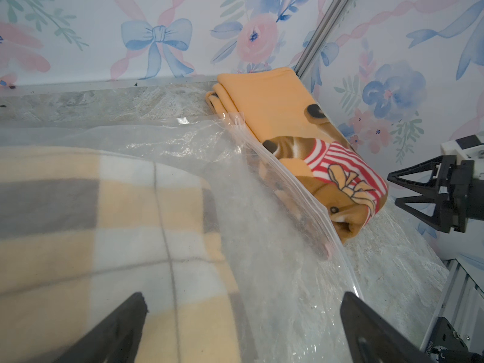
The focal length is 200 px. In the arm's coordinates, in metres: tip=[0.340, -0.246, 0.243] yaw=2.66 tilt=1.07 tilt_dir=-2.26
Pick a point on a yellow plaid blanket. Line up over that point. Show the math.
Yellow plaid blanket: at (84, 227)
Where the gripper would land: (203, 310)
Error right in the image ~ -0.106 m
Error up in the image ~ 0.053 m
Image right, in the arm's axes = (cos(yaw), sin(yaw)) = (cos(2.66), sin(2.66)) = (-0.886, 0.463)
Image up, in the arm's axes = (-sin(yaw), cos(yaw)) = (-0.463, -0.886)
Move = error right * image right + error up * image up = -0.106 * (-0.886, 0.463) + 0.053 * (-0.463, -0.886) = (0.069, -0.096) m
New position = tip + move = (0.340, -0.246) + (0.069, -0.096) = (0.409, -0.342) m
Distance to move = sqrt(0.069**2 + (-0.096)**2) = 0.118 m
Lined up already (within 0.02 m)? 0.118 >= 0.02, so no
